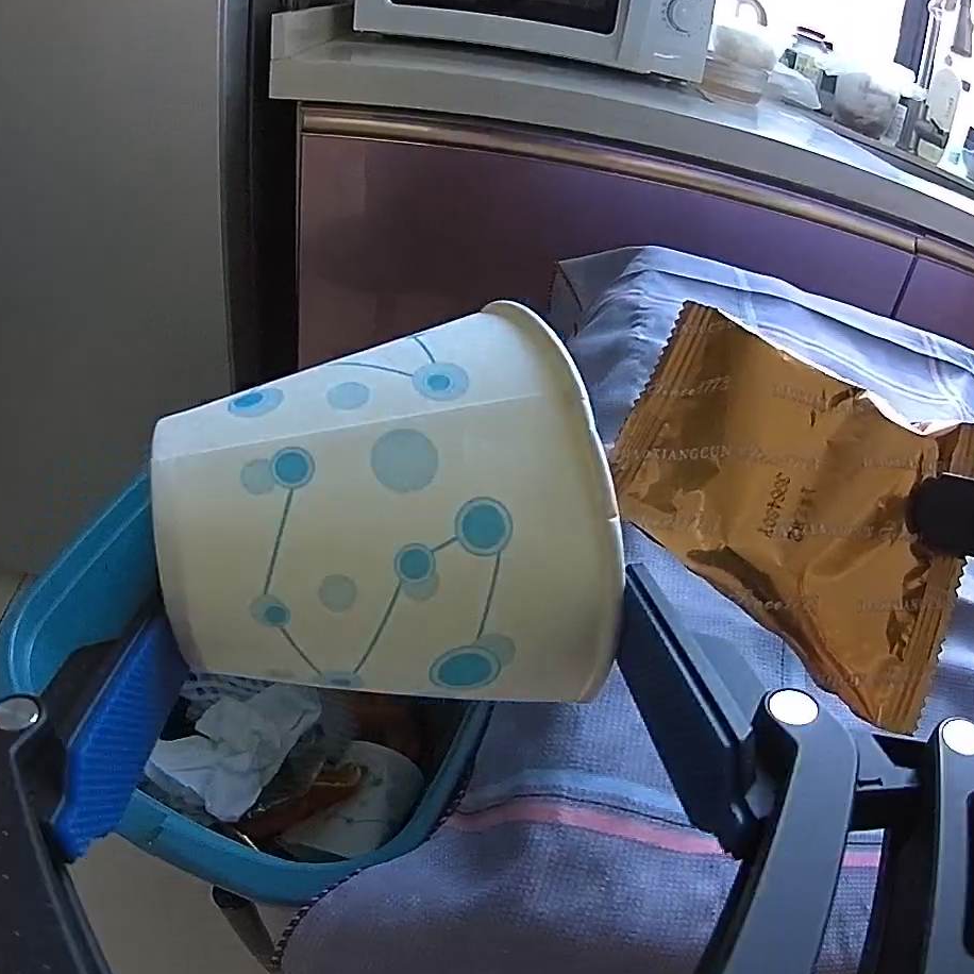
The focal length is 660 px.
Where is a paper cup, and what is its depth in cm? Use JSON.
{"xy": [402, 517], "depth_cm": 10.0}
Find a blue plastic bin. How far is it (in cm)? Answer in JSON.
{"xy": [101, 580], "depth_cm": 27.5}
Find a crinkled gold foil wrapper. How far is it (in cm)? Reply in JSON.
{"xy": [792, 450], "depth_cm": 16.6}
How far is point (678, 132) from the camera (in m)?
0.564
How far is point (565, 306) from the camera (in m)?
0.522
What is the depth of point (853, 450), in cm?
15.6
